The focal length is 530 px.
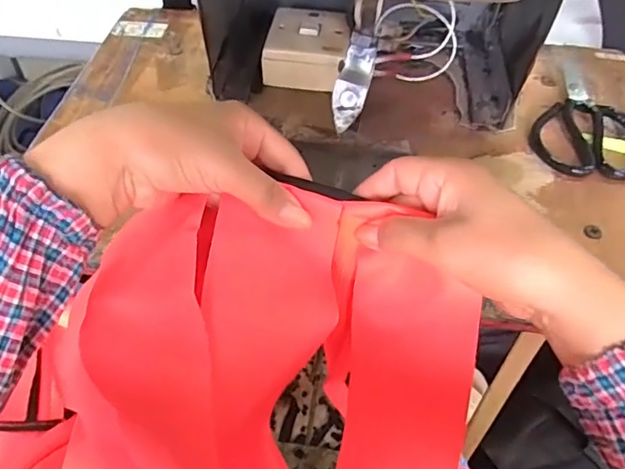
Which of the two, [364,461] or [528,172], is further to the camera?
[528,172]

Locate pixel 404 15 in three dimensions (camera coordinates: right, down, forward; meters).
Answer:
(0.092, -0.219, 0.531)

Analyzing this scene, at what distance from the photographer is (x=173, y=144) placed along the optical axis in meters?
0.266

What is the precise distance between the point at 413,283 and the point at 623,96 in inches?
16.18

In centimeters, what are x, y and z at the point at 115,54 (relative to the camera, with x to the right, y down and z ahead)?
(-22.0, -20.1, 58.4)

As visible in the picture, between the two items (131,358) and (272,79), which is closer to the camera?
(131,358)

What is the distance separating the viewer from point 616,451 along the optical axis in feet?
0.852

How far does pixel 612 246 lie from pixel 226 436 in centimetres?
34.7

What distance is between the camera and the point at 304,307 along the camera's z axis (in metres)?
0.309

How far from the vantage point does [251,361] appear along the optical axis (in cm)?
29.8

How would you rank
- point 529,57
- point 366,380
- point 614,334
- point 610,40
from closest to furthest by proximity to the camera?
point 614,334
point 366,380
point 529,57
point 610,40

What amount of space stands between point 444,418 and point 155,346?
0.606 ft

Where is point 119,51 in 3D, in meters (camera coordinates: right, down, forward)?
(-0.217, -0.205, 0.588)

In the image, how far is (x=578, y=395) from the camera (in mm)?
272

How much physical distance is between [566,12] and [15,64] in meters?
1.311

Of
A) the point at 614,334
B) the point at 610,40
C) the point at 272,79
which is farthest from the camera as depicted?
the point at 610,40

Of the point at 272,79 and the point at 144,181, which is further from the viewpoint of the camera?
the point at 272,79

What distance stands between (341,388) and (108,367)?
0.524ft

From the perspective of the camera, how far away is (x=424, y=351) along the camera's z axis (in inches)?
12.92

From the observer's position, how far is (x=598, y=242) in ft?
1.457

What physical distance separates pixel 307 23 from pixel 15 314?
42.5cm

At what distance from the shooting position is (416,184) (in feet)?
1.011

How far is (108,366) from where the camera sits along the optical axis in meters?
0.298
